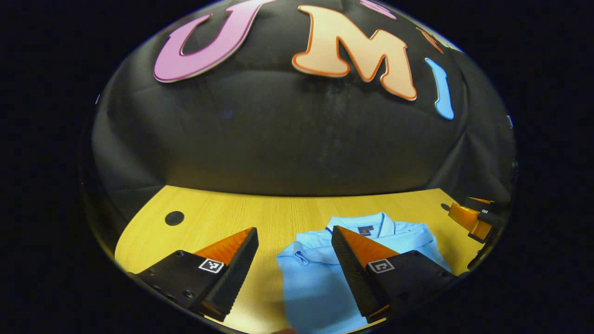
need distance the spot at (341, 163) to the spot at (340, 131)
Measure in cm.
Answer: 8.3 cm.
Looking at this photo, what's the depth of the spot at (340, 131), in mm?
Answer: 280 mm.
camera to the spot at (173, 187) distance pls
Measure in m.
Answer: 0.319 m.
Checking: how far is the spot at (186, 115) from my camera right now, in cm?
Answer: 21.8 cm.
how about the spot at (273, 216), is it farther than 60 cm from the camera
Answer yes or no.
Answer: No.
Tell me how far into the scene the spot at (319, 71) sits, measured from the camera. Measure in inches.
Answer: 8.3 in.
